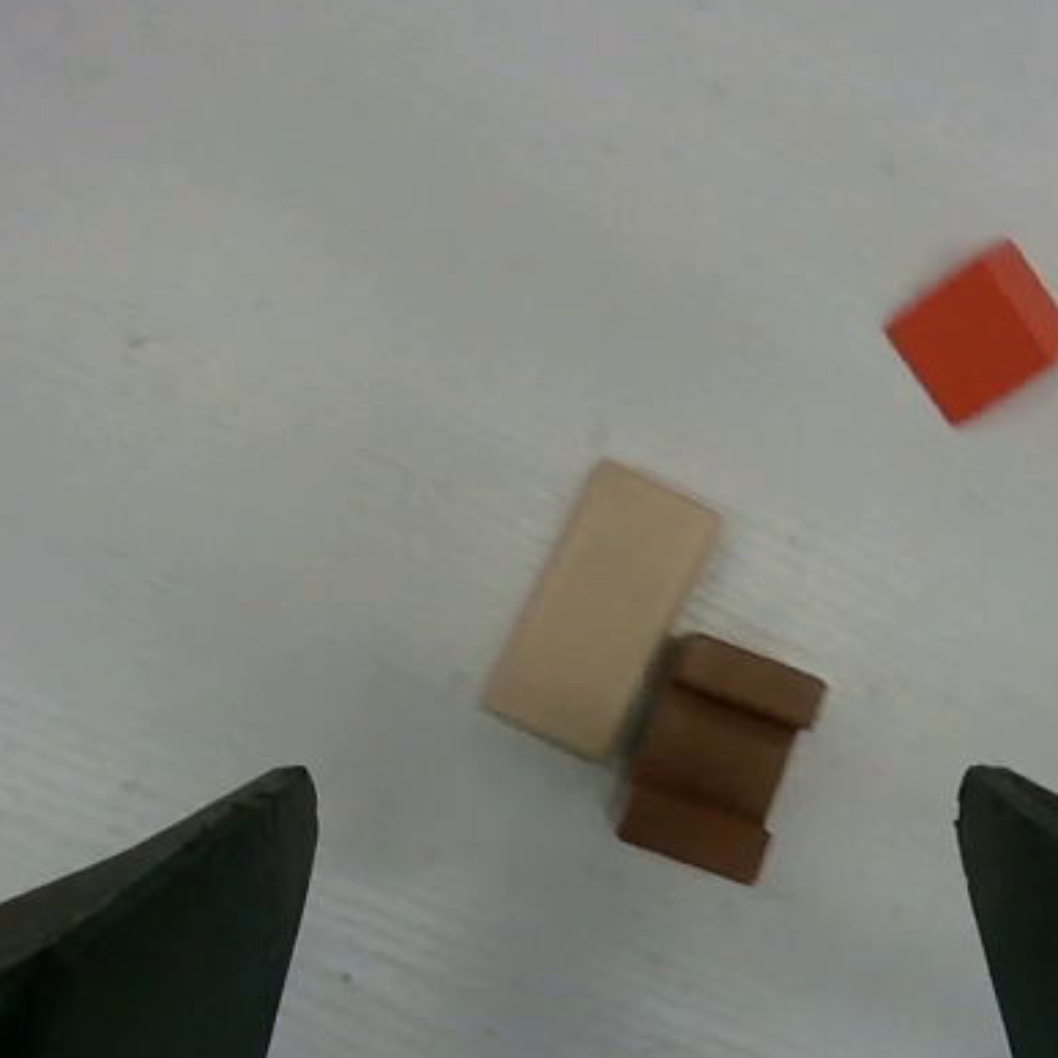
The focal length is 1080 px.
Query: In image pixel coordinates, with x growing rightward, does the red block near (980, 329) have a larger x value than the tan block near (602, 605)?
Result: yes
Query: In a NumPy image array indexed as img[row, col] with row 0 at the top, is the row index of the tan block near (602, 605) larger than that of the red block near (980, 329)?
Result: yes
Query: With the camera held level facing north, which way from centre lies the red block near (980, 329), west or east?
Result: east
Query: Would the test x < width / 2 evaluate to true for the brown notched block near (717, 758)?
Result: no
